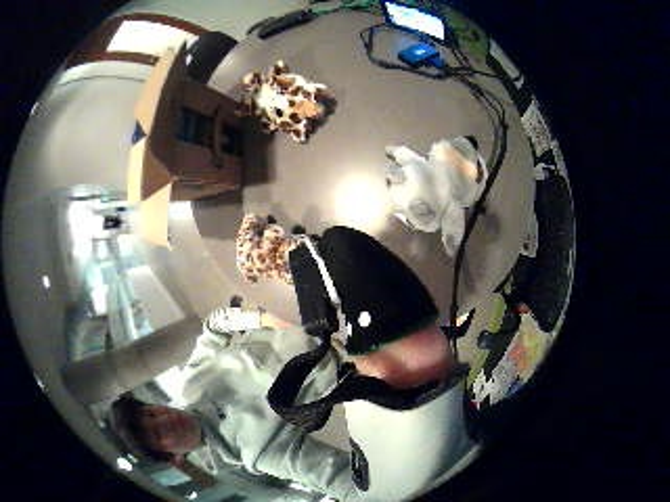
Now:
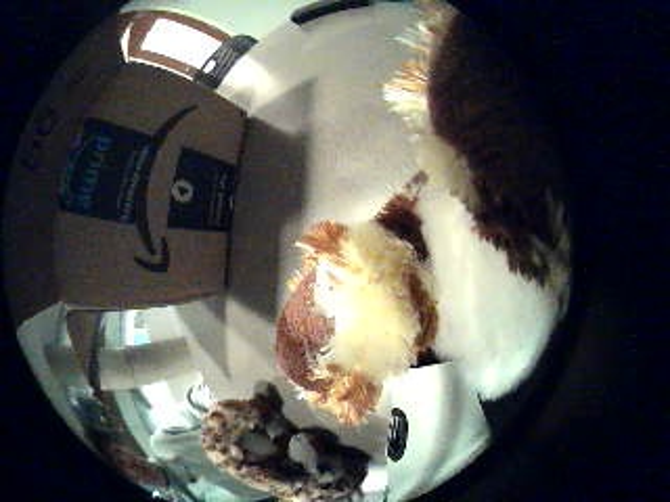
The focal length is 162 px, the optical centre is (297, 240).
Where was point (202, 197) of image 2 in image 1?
[228, 138]
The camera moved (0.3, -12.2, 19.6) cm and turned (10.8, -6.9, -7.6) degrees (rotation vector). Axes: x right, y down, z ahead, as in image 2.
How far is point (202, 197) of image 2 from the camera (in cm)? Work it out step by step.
Match in image 1: (228, 138)
Lens distortion: too large to triangulate
Depth ≈ 11.9 cm
